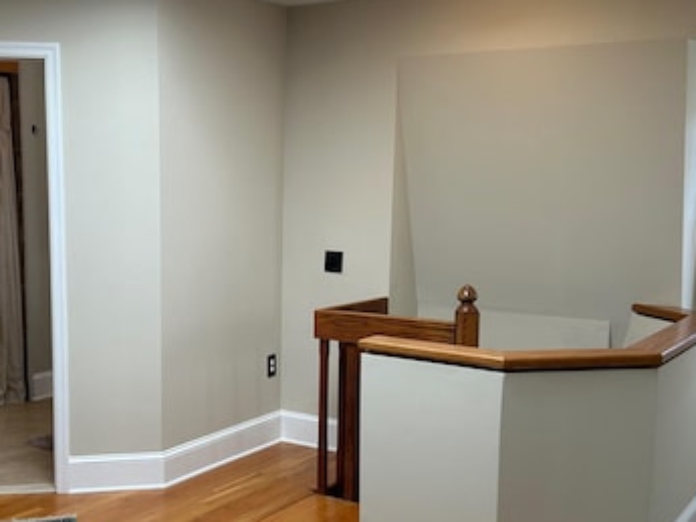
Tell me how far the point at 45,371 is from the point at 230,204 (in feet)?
7.49

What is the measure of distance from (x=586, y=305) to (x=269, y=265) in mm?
1684

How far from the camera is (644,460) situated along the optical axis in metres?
3.27

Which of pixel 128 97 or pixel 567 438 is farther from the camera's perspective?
pixel 128 97

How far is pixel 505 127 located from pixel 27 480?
9.47 feet

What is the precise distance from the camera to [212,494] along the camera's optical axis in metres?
4.32

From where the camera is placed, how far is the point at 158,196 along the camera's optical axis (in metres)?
4.29

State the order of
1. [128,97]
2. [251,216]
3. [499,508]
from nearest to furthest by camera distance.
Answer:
[499,508] < [128,97] < [251,216]

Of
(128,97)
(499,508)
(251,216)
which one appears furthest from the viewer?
(251,216)

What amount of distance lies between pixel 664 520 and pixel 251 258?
8.05 ft

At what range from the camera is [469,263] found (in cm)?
483

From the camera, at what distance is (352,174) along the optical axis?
16.4ft

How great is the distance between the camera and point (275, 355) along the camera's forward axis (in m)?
5.23

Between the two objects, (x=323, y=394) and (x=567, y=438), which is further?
(x=323, y=394)

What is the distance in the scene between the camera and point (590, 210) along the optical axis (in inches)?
175

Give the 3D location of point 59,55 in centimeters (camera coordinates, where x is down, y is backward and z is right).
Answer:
(-93, -410, -131)

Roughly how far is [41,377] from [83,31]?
286cm

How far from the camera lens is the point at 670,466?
11.5 feet

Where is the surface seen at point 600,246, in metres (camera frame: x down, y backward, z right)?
(-0.06, -4.49, 1.17)

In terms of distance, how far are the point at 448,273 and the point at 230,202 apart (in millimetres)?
1202

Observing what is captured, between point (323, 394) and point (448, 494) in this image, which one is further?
point (323, 394)

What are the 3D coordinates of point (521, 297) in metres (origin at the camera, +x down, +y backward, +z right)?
(0.19, -4.75, 0.86)

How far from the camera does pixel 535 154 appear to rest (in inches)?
175
